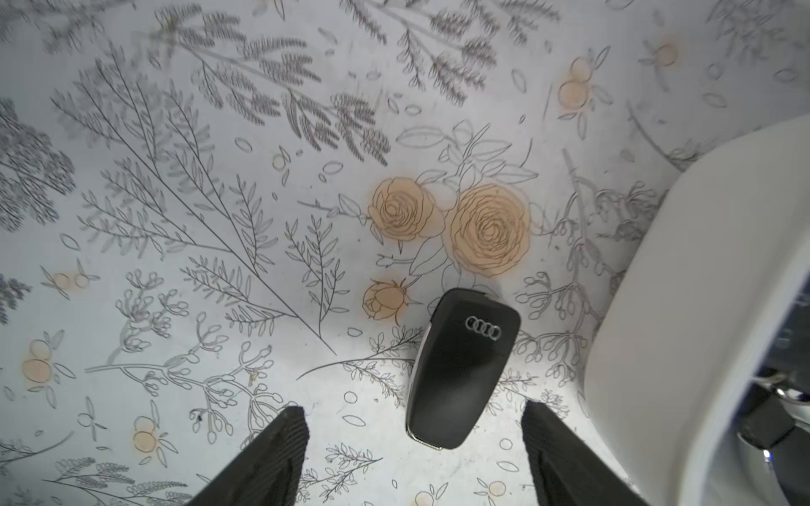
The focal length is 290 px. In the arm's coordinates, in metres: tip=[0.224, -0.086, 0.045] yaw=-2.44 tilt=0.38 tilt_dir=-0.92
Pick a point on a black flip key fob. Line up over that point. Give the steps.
Black flip key fob: pixel (468, 341)
Where the gripper would land: (408, 376)
Error right in the image ~ 0.023 m
Error up in the image ~ 0.017 m
Image right, in the arm's axes = (cos(yaw), sin(yaw)) = (cos(-2.44), sin(-2.44)) = (-0.764, -0.645)
Image up, in the arm's axes = (-sin(yaw), cos(yaw)) = (0.645, -0.764)
Move = error right * image right + error up * image up = 0.023 * (-0.764, -0.645) + 0.017 * (0.645, -0.764) = (-0.007, -0.028) m
Target = tip + move = (0.224, -0.086) + (-0.007, -0.028) = (0.217, -0.114) m
Distance to move = sqrt((-0.007)**2 + (-0.028)**2) = 0.029 m
Lined up to begin with (within 0.02 m)? 0.029 >= 0.02, so no
